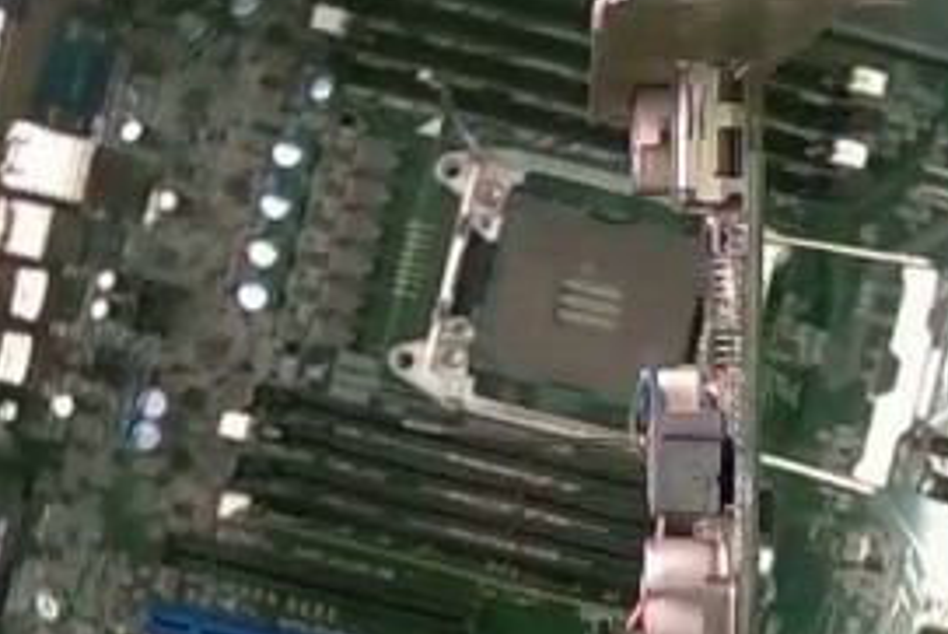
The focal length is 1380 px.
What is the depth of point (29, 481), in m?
0.39
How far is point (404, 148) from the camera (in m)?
0.39
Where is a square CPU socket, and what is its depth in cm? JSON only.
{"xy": [589, 295], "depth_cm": 39.2}
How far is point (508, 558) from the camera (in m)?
0.39
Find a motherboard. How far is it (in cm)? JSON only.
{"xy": [323, 278], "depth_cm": 39.1}
